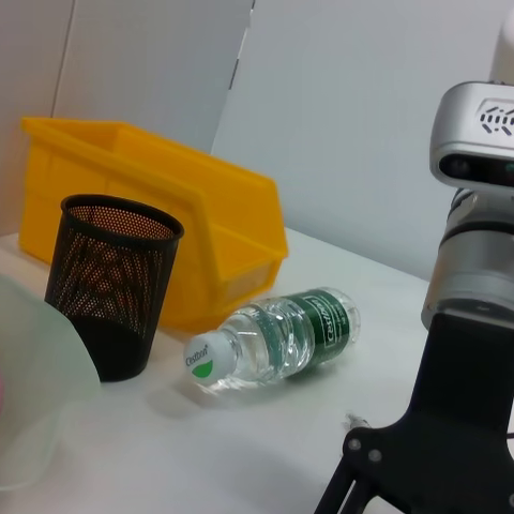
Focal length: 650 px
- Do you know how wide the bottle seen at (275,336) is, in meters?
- 0.060 m
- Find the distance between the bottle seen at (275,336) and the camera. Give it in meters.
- 0.465 m
